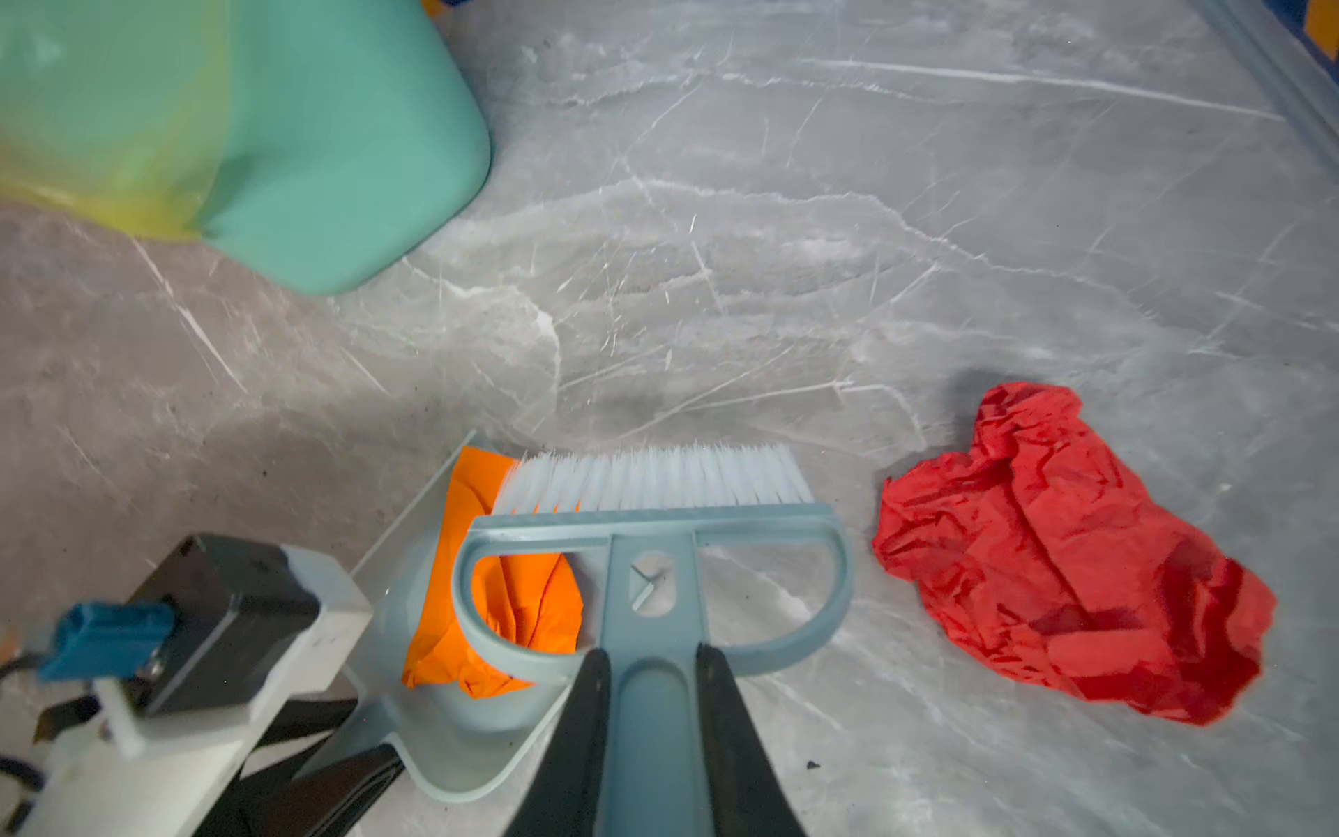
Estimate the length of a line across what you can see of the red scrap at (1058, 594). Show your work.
True size ~ 8.4 cm
Edges: (986, 666), (1152, 501)
Apparent size = sqrt((1152 - 986)**2 + (666 - 501)**2) = 234 px
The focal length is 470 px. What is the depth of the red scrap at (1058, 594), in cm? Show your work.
Depth = focal length * true size / apparent size = 470 * 8.4 / 234 = 16.9 cm
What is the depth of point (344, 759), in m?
0.183
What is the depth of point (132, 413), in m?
0.357
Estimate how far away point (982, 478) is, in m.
0.194
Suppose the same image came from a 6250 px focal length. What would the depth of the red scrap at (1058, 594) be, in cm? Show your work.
Depth = focal length * true size / apparent size = 6250 * 8.4 / 234 = 224.4 cm
